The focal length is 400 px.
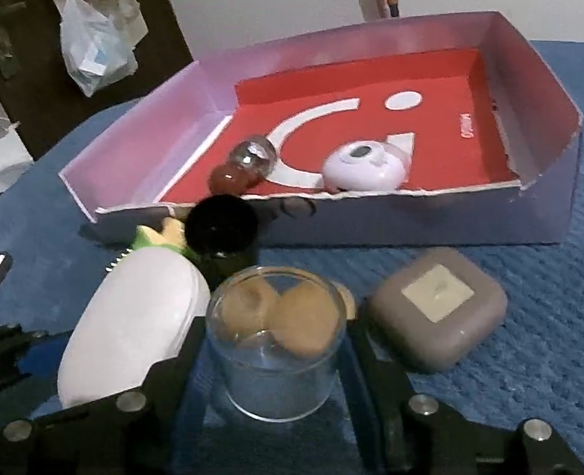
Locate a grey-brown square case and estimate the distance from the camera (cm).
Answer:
(439, 307), 14.4 cm

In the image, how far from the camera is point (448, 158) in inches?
9.36

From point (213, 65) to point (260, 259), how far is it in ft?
0.87

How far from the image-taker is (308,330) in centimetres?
10.5

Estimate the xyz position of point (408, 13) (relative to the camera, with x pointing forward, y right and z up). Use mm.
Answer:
(1061, 373, 702)

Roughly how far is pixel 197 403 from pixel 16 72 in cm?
101.2

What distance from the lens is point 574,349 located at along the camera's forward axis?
12.5 centimetres

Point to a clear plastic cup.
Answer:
(278, 349)

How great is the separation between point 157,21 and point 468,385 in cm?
144.2

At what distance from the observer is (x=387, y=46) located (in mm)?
323

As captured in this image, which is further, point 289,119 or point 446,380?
point 289,119

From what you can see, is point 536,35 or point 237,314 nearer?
point 237,314

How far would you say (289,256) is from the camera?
21.7 centimetres

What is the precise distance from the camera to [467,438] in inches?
2.48

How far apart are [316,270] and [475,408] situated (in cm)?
10.7

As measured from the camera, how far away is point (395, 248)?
0.656 ft

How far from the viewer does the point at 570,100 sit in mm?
131

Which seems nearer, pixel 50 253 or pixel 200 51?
pixel 50 253

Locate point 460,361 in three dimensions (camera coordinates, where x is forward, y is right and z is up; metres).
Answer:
(0.142, 0.067, -0.049)

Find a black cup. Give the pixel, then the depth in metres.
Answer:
(224, 230), 0.194 metres
